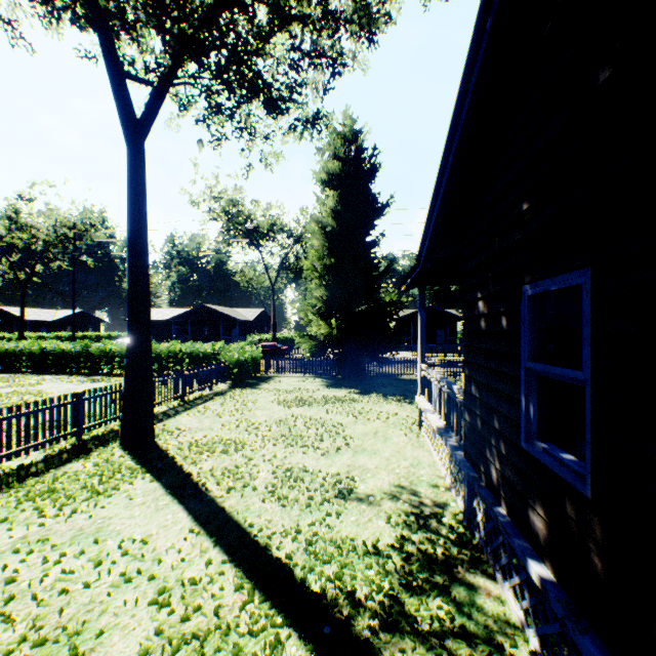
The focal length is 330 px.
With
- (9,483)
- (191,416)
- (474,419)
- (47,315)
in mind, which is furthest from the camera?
(47,315)

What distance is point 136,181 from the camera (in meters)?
8.90

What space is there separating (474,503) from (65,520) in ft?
21.4

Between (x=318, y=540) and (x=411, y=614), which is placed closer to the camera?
(x=411, y=614)

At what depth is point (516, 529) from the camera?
3.37 metres

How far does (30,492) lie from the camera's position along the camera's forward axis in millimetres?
6191

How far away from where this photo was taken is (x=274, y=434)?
973 cm

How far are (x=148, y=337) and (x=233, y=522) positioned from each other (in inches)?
222

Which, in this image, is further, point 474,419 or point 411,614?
point 474,419

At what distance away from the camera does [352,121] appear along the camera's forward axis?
2008 centimetres

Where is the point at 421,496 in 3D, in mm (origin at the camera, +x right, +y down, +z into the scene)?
(1752, 3151, 6129)

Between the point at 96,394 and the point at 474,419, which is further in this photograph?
the point at 96,394

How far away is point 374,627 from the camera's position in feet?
11.0

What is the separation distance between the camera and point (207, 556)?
449 cm

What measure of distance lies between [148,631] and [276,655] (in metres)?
1.38

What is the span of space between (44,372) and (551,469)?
2966 cm

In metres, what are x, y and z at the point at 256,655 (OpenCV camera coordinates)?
(-0.67, 3.09, 3.10)

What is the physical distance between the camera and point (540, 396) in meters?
3.24

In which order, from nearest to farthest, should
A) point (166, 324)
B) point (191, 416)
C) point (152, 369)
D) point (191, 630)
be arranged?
1. point (191, 630)
2. point (152, 369)
3. point (191, 416)
4. point (166, 324)

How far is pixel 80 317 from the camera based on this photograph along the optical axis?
64.9m

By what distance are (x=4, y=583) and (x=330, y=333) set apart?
15.7m

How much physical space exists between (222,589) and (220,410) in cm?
906

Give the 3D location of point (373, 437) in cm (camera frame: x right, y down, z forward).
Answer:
(132, 316, 951)
